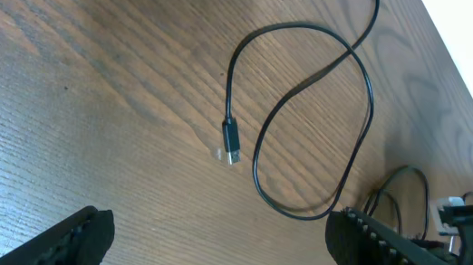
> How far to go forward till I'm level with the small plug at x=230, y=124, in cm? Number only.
18.5
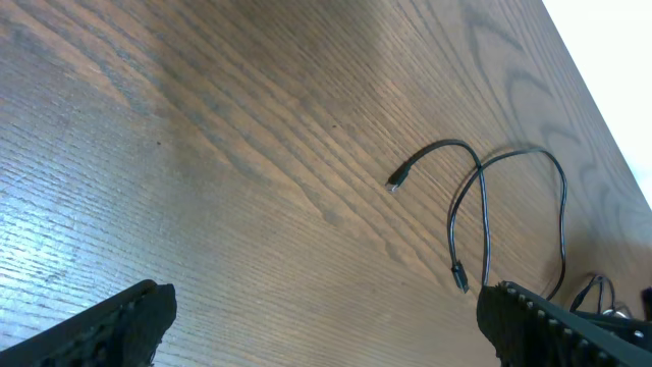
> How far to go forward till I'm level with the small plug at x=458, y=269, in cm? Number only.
23.2
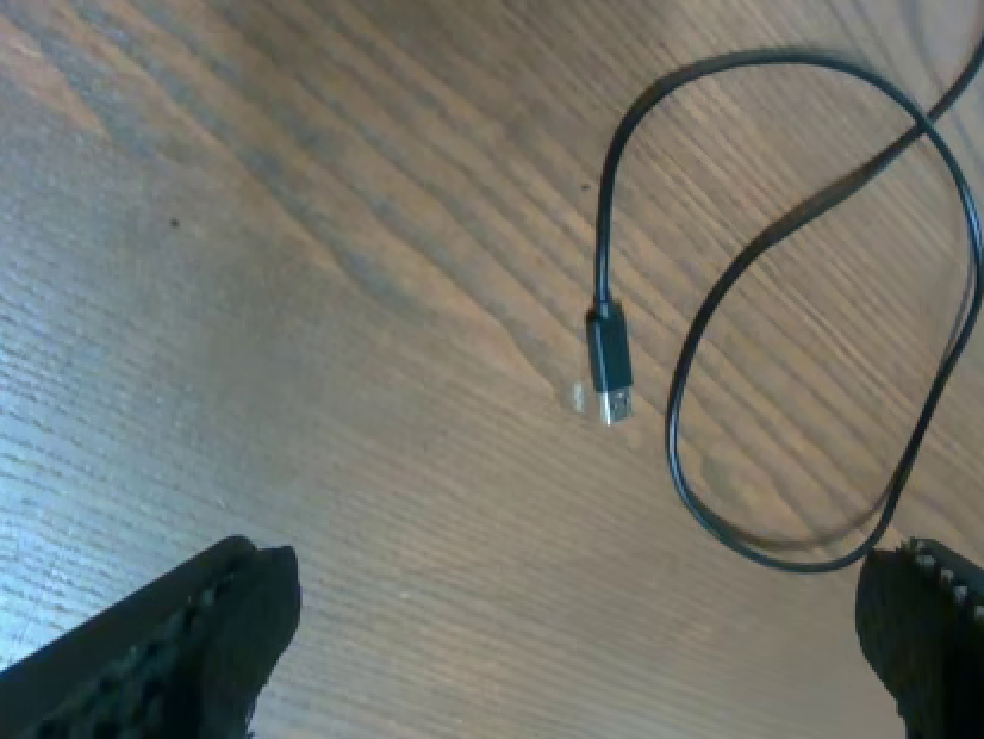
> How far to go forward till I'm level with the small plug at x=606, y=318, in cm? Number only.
18.5
